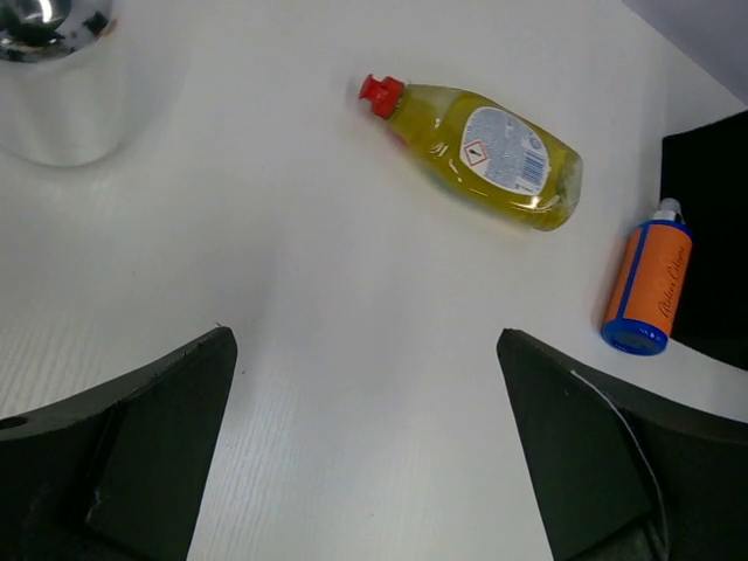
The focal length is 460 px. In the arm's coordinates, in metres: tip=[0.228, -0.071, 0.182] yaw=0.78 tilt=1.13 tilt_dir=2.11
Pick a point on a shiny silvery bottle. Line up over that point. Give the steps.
Shiny silvery bottle: at (61, 49)
Going straight down, the gripper lands at: (253, 360)
Gap right in the picture ≈ -0.110 m
Gap up in the picture ≈ 0.117 m
Picture right, in the arm's axes = (cos(yaw), sin(yaw)) = (cos(0.78), sin(0.78)) = (0.711, 0.703)
Picture up, in the arm's axes = (-sin(yaw), cos(yaw)) = (-0.703, 0.711)
Move = gap right × picture right + gap up × picture up = -0.110 × (0.711, 0.703) + 0.117 × (-0.703, 0.711) = (-0.160, 0.006) m
New position = tip + move = (0.228, -0.071) + (-0.160, 0.006) = (0.068, -0.065) m
Distance to move = √((-0.160)² + 0.006²) = 0.160 m
Lined up already (within 0.02 m)? 0.160 ≥ 0.02, so no
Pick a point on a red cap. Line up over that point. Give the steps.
Red cap: at (386, 92)
Going straight down, the gripper lands at: (253, 360)
Gap right in the picture ≈ 0.075 m
Gap up in the picture ≈ 0.198 m
Picture right, in the arm's axes = (cos(yaw), sin(yaw)) = (cos(0.78), sin(0.78)) = (0.711, 0.703)
Picture up, in the arm's axes = (-sin(yaw), cos(yaw)) = (-0.703, 0.711)
Move = gap right × picture right + gap up × picture up = 0.075 × (0.711, 0.703) + 0.198 × (-0.703, 0.711) = (-0.086, 0.194) m
New position = tip + move = (0.228, -0.071) + (-0.086, 0.194) = (0.142, 0.123) m
Distance to move = √((-0.086)² + 0.194²) = 0.212 m
Lined up already (within 0.02 m)? 0.212 ≥ 0.02, so no
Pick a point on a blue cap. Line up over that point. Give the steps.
Blue cap: at (632, 336)
Going straight down, the gripper lands at: (253, 360)
Gap right in the picture ≈ 0.344 m
Gap up in the picture ≈ 0.032 m
Picture right, in the arm's axes = (cos(yaw), sin(yaw)) = (cos(0.78), sin(0.78)) = (0.711, 0.703)
Picture up, in the arm's axes = (-sin(yaw), cos(yaw)) = (-0.703, 0.711)
Move = gap right × picture right + gap up × picture up = 0.344 × (0.711, 0.703) + 0.032 × (-0.703, 0.711) = (0.222, 0.265) m
New position = tip + move = (0.228, -0.071) + (0.222, 0.265) = (0.450, 0.194) m
Distance to move = √(0.222² + 0.265²) = 0.346 m
Lined up already (within 0.02 m)? 0.346 ≥ 0.02, so no
